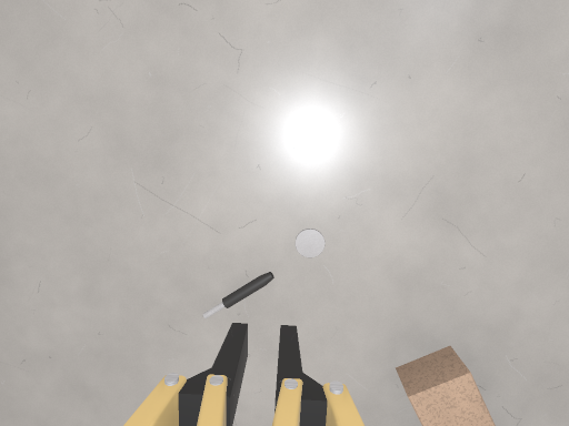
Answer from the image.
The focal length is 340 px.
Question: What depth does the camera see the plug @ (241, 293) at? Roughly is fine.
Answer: 23 cm.

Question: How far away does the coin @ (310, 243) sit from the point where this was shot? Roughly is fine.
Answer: 22 cm.

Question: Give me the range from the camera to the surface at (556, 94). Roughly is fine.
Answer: 20 cm.

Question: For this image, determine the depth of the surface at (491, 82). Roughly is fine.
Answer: 20 cm.

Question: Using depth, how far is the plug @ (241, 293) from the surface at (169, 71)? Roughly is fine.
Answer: 15 cm.

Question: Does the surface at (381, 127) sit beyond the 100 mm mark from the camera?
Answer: Yes.

